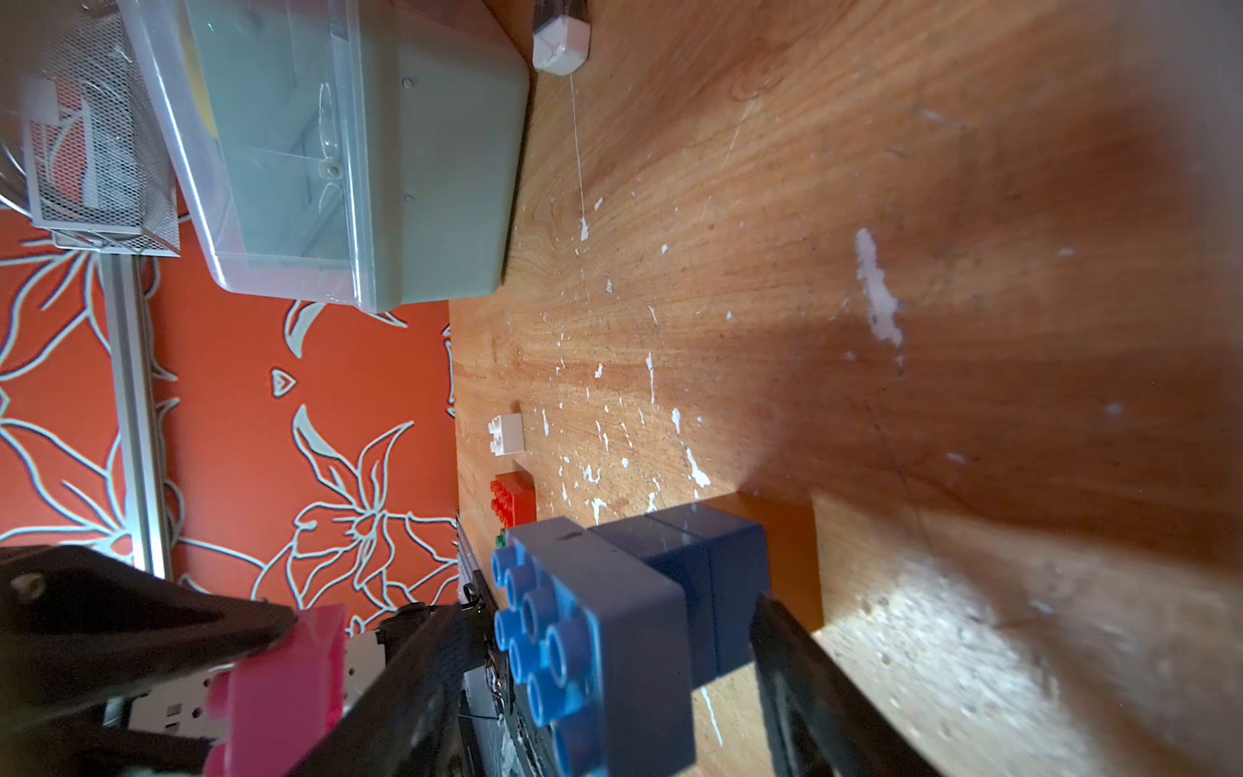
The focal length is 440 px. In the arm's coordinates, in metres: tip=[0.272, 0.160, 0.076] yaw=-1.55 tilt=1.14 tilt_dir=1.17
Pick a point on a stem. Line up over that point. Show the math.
Stem: pixel (700, 592)
Going straight down, the gripper lands at: (704, 597)
Offset right in the picture ≈ 0.001 m
Offset up in the picture ≈ 0.002 m
Picture right, in the arm's axes = (cos(yaw), sin(yaw)) = (cos(-1.55), sin(-1.55)) = (0.021, -1.000)
Picture up, in the arm's axes = (-sin(yaw), cos(yaw)) = (1.000, 0.021)
Move = offset right × picture right + offset up × picture up = 0.001 × (0.021, -1.000) + 0.002 × (1.000, 0.021) = (0.002, -0.001) m
Target = tip + move = (0.272, 0.160) + (0.002, -0.001) = (0.274, 0.159) m
Length of the move = √(0.002² + (-0.001)²) = 0.002 m
Lined up already (within 0.02 m)? 0.002 < 0.02, so yes
